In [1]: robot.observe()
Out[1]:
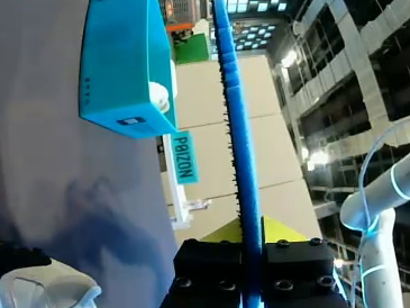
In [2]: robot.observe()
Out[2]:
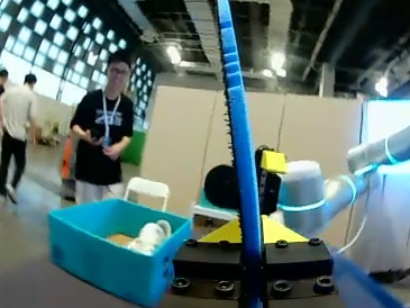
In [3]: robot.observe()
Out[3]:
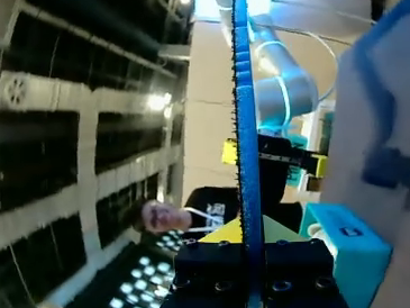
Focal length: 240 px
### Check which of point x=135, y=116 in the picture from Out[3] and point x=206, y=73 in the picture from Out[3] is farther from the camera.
Point x=135, y=116 in the picture from Out[3].

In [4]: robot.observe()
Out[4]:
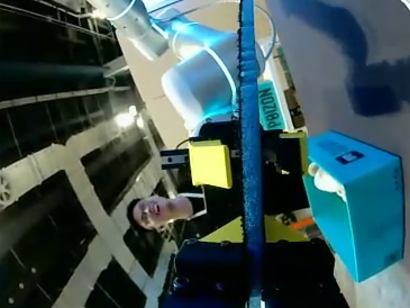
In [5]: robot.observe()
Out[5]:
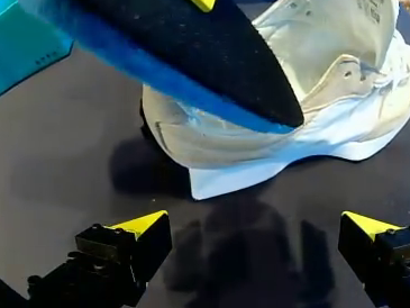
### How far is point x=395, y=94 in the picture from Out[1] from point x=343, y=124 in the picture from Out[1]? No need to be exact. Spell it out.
One hundred eighty-six centimetres.

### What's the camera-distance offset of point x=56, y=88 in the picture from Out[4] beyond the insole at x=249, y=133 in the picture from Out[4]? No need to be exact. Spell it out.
Four hundred sixteen centimetres.

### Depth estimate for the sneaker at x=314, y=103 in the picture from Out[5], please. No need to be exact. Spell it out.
Twelve centimetres.

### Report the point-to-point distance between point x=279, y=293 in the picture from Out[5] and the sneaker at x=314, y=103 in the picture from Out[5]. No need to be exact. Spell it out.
Fifteen centimetres.

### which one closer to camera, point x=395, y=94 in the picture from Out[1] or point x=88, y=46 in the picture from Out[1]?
Point x=88, y=46 in the picture from Out[1].

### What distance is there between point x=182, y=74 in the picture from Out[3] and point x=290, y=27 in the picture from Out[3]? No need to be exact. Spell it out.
Four hundred eighty-eight centimetres.

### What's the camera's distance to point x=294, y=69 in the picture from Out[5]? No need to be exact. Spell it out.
Nineteen centimetres.

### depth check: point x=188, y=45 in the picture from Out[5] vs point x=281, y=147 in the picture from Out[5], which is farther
Point x=281, y=147 in the picture from Out[5].

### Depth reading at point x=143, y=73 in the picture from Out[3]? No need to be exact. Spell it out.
Five hundred sixty centimetres.

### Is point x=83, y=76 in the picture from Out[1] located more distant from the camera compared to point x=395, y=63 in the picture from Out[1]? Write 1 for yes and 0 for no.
0

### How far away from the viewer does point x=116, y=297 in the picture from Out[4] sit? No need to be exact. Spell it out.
Four hundred twenty-nine centimetres.

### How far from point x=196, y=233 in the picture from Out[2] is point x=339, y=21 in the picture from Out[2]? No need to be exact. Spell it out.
Five hundred fifty centimetres.

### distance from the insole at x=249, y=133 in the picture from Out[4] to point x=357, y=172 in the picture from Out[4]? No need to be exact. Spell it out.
Forty centimetres.

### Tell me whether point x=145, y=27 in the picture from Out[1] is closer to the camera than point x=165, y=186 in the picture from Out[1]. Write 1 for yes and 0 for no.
1

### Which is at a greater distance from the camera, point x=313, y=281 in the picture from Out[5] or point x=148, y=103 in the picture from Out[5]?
Point x=313, y=281 in the picture from Out[5].

